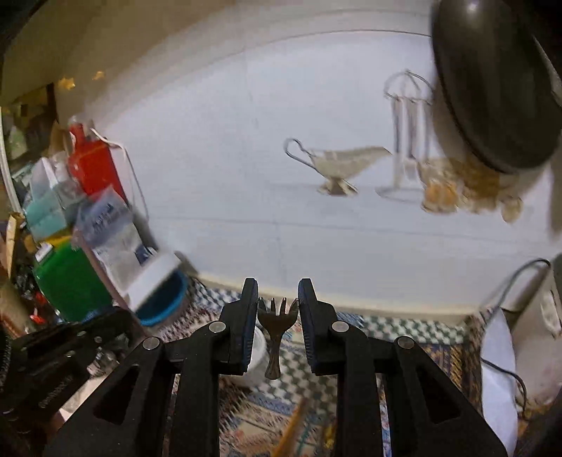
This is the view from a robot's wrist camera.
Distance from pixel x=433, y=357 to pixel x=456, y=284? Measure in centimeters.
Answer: I get 13.8 centimetres.
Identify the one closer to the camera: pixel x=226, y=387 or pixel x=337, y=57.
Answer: Going with pixel x=337, y=57.
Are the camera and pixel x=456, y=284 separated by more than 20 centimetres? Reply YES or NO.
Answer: YES.
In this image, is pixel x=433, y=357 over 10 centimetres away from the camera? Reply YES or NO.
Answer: YES.
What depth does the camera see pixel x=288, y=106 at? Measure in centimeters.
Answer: Roughly 23.5 centimetres from the viewpoint.
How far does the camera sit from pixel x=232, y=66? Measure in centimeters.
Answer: The depth is 22.1 centimetres.
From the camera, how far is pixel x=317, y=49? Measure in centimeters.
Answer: I'd estimate 17.9 centimetres.
